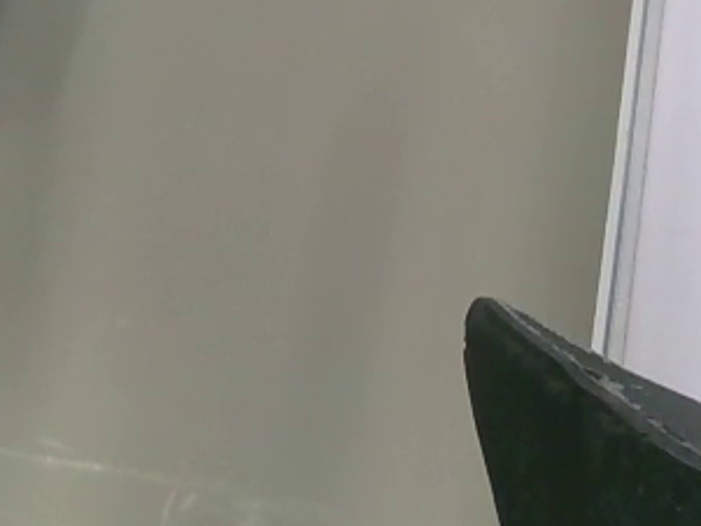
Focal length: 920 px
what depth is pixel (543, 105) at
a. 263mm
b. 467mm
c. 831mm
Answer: b. 467mm
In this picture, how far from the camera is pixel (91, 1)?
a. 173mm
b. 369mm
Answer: b. 369mm
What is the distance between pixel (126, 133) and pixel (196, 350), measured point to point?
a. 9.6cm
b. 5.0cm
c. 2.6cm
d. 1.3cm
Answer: a. 9.6cm
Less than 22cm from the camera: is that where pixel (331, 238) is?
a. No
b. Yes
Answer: a. No
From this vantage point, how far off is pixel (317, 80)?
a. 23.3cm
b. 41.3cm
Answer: b. 41.3cm
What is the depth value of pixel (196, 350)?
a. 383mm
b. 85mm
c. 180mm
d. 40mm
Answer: a. 383mm
